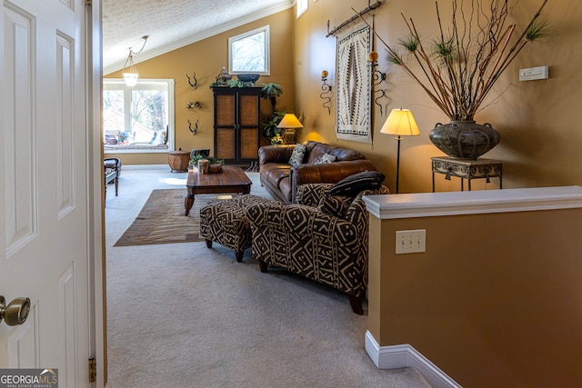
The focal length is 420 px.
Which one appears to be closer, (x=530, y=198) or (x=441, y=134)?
(x=530, y=198)

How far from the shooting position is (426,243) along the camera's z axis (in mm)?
1997

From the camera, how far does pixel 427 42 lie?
395 centimetres

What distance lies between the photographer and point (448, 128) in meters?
2.87

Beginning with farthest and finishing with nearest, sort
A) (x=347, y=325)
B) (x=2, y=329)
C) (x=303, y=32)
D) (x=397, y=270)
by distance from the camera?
(x=303, y=32), (x=347, y=325), (x=397, y=270), (x=2, y=329)

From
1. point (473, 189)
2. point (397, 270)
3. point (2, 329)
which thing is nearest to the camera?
point (2, 329)

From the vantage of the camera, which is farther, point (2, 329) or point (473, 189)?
point (473, 189)

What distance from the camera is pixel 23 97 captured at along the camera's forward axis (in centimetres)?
97

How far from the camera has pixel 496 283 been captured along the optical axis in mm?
2096

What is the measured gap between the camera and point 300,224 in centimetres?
283

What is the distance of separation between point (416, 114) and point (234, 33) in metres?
6.54

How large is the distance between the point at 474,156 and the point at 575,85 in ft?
2.24

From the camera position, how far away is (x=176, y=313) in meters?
2.63

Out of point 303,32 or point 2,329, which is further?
point 303,32

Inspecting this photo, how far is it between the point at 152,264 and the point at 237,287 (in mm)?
906

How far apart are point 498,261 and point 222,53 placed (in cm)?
857

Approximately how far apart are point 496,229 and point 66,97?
1905 mm

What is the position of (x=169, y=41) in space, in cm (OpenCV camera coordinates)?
(-258, -325, 902)

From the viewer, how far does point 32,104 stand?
3.36ft

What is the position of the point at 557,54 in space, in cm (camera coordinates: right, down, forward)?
(158, -83, 251)

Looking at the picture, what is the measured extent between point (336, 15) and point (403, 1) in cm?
221

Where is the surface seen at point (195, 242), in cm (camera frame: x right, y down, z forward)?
(-95, 48, 418)

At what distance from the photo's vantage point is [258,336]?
2359 millimetres
